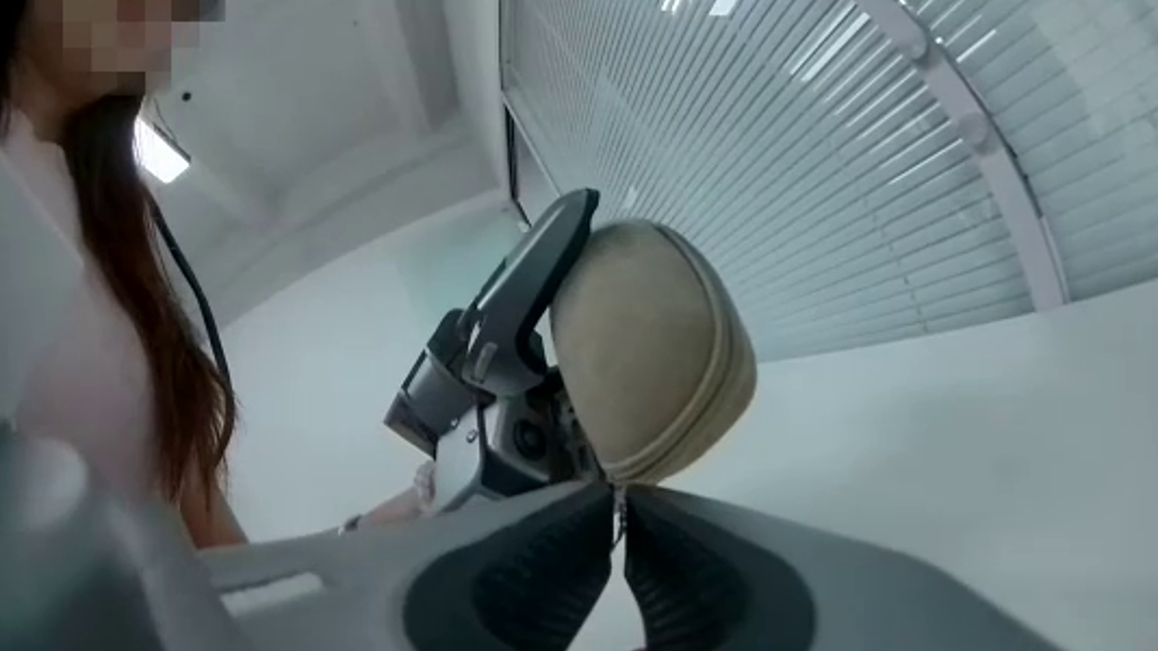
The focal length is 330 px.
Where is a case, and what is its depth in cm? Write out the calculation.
Location: (651, 343)
Opposite edges: (565, 385), (733, 305)
Span in pixels = sqrt((733 - 565)^2 + (385 - 305)^2) = 186 px
Actual span ≈ 6.9 cm
Depth = focal length * actual span / span in pixels = 330 * 6.9 / 186 = 12.2 cm
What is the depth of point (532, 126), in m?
1.37
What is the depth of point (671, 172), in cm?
68.8
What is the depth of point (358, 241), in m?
2.10
